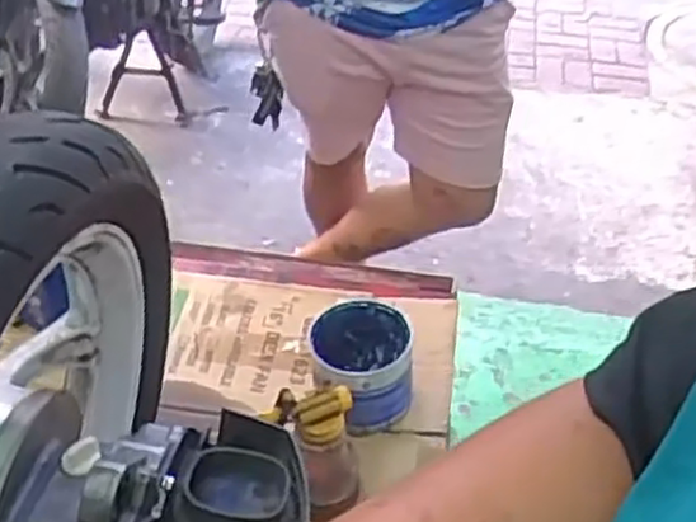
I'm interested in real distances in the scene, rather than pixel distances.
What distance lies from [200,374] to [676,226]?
1.890 metres

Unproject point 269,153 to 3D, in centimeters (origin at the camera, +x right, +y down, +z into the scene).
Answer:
(-22.3, -30.9, 272.4)

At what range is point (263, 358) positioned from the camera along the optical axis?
3.404 ft

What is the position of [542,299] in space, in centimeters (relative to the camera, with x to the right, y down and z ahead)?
(46.4, 9.1, 224.8)

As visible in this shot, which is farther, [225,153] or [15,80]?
[225,153]

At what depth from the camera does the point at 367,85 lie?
147.8cm

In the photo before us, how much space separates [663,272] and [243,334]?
5.230 ft

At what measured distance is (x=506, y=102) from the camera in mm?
1503

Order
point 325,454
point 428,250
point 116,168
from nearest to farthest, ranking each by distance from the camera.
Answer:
1. point 116,168
2. point 325,454
3. point 428,250

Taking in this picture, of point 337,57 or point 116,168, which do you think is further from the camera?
point 337,57

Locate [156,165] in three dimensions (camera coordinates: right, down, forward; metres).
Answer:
(-0.507, -0.253, 2.534)

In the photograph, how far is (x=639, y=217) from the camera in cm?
257.6

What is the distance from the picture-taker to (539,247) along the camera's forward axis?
2417mm

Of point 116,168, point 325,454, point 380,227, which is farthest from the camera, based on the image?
point 380,227

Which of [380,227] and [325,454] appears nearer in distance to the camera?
[325,454]

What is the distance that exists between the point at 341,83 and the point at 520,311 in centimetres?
88.3

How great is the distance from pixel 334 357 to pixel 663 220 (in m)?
1.821

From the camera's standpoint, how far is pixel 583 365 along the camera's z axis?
2058 mm

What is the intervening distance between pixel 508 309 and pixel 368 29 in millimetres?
978

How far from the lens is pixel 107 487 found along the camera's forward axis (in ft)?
1.697

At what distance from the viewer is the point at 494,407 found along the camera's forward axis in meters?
1.901

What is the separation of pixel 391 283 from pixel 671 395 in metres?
0.770

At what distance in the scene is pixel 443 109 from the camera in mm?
1488
